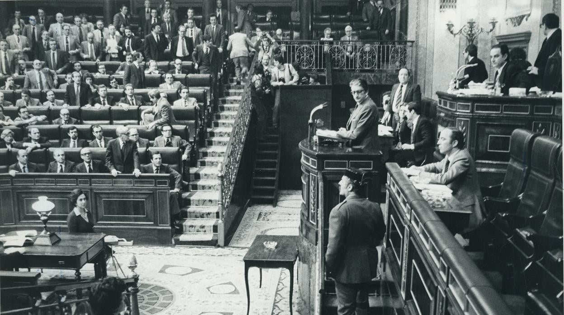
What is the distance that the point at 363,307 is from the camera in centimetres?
362

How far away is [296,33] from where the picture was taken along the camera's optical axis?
46.8ft

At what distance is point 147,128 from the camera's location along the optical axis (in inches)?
322

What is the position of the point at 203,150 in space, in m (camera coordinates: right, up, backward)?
(-1.41, 0.13, -8.93)

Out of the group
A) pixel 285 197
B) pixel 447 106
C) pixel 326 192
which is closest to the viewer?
pixel 326 192

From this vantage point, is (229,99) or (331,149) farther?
(229,99)

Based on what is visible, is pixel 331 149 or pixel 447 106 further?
pixel 447 106

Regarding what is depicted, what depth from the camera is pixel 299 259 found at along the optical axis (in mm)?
5500

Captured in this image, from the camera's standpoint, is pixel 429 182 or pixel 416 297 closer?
pixel 416 297

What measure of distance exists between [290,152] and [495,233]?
6720 mm

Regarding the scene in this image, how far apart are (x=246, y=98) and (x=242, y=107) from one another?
0.43m

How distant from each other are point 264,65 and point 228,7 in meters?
5.01

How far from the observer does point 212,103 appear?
997 cm

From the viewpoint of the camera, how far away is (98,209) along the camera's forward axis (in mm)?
7145

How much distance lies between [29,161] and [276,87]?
4758mm

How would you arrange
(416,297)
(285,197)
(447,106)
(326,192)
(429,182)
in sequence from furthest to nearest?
(285,197) > (447,106) > (326,192) > (429,182) > (416,297)

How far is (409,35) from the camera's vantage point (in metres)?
11.7

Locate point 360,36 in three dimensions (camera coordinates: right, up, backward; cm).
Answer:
(198, 305, -1251)

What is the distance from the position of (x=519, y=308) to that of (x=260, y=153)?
7514 millimetres

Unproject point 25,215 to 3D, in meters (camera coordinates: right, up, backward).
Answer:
(-3.76, -0.86, -7.28)

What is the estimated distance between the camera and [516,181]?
13.2 ft

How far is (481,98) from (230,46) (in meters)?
6.70

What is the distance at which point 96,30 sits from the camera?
37.6ft
